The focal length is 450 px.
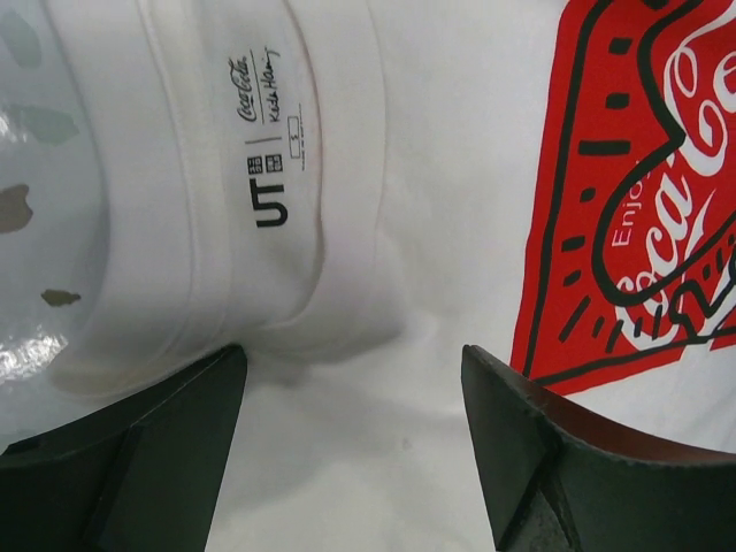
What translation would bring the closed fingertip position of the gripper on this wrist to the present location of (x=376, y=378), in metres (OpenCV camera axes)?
(0.009, 0.016, 0.033)

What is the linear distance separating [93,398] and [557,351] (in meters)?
0.200

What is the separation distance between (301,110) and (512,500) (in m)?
0.119

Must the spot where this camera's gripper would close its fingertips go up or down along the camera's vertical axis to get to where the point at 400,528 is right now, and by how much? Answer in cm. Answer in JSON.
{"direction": "down", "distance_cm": 9.7}

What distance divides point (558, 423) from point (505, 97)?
0.416 ft

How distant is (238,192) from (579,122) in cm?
14.2

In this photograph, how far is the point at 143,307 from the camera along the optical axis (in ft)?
0.422

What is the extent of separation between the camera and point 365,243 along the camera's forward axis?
0.159m

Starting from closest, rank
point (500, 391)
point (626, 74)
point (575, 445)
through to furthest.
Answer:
1. point (575, 445)
2. point (500, 391)
3. point (626, 74)

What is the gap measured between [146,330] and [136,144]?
53mm

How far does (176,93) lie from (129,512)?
0.101m

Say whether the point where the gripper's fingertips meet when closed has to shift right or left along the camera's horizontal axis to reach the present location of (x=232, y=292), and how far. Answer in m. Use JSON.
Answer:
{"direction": "left", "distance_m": 0.037}

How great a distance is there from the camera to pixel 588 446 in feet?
0.227

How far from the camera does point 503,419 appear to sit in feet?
0.335

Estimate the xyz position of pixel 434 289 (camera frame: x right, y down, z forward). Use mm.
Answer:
(23, 4, 179)

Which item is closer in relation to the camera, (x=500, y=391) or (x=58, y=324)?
(x=500, y=391)

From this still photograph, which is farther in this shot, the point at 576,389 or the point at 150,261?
the point at 576,389

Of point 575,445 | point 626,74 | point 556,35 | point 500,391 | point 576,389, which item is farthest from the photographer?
point 576,389

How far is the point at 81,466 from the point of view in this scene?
0.065 metres

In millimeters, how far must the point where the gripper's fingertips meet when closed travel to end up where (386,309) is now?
30

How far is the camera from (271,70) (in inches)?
5.06

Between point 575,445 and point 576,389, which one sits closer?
point 575,445

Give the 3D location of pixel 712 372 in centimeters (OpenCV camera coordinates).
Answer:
(23.9, 6.5, 31.4)

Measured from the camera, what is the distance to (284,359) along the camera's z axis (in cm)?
16.0

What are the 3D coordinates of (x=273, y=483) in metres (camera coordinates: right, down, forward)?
(-0.040, 0.080, 0.175)

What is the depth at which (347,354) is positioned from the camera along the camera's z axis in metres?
0.171

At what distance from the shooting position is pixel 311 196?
0.477ft
